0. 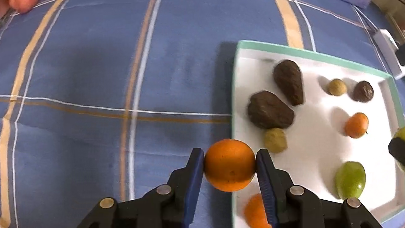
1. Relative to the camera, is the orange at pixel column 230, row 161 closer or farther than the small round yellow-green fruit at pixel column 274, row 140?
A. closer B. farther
A. closer
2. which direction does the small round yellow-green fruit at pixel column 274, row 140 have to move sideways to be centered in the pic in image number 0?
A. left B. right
A. left
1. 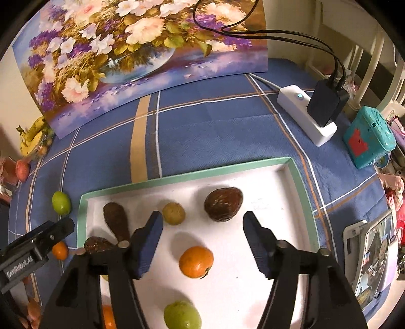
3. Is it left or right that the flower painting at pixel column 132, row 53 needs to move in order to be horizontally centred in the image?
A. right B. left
A. right
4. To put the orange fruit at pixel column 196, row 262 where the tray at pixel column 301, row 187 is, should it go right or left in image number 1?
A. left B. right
B. right
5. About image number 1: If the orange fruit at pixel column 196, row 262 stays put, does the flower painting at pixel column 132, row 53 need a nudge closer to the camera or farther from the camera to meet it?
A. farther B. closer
B. closer
